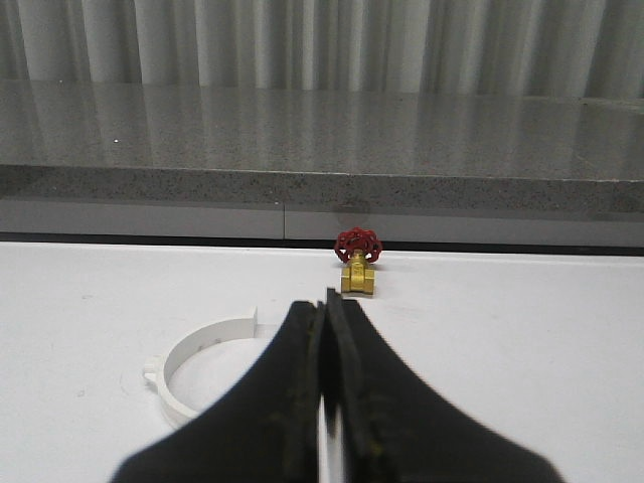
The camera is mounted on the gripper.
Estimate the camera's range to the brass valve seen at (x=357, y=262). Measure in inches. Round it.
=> 20 in.
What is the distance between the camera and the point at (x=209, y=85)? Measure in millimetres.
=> 1128 mm.
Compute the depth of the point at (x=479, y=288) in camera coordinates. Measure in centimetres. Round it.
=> 52 cm.
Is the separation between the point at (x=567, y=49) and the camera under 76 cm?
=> No.
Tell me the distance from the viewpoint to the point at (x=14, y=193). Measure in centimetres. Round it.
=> 57 cm.
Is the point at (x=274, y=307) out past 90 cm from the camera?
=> No.
